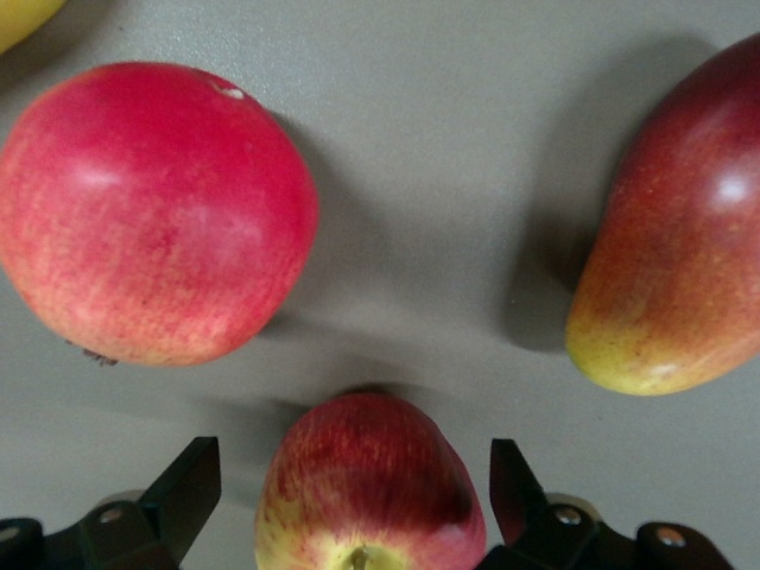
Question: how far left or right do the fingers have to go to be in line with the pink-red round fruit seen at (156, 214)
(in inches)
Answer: 1.4in to the left

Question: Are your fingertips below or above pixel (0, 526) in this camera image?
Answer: above

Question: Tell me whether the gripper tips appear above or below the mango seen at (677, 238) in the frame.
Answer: below

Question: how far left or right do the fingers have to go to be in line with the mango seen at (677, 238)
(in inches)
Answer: 3.6in to the right

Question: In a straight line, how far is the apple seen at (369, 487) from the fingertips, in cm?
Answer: 3.8cm

